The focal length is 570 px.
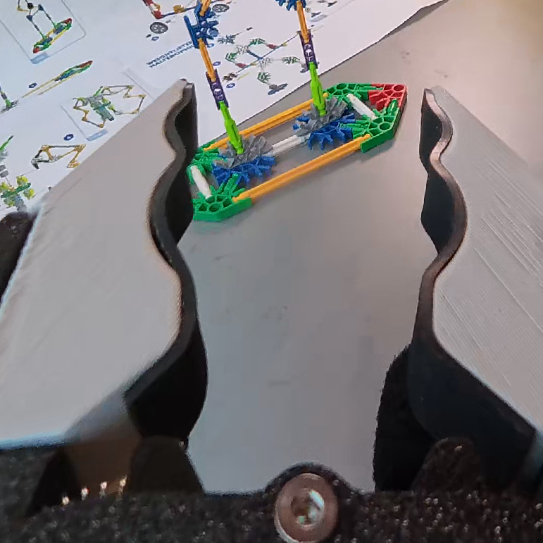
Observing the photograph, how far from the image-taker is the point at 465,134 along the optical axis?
10.8 centimetres

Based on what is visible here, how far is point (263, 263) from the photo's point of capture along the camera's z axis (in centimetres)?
28.6

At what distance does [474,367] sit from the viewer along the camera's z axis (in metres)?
0.072

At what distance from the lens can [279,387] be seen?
0.244 metres

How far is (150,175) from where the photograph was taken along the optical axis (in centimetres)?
10.2

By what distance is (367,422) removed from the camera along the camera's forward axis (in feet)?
0.742

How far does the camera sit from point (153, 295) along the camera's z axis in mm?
83

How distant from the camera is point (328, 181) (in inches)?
12.20

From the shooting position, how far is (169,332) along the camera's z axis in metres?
0.078
